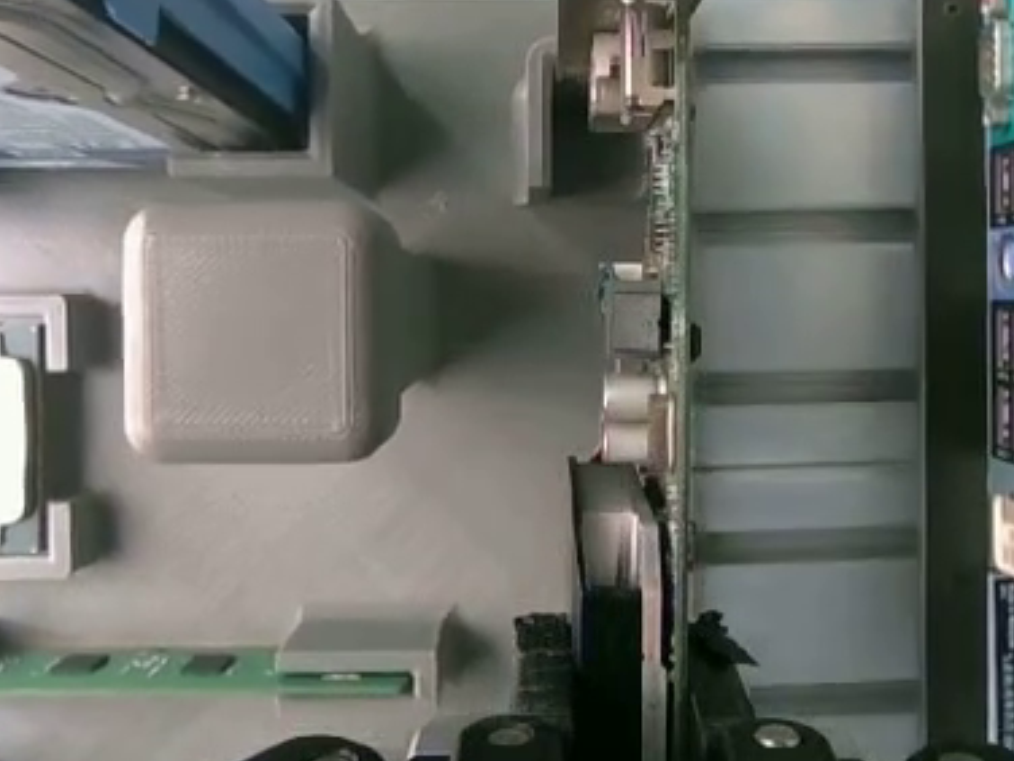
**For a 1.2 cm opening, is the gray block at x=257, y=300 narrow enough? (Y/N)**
N

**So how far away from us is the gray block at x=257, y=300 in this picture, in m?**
0.12 m

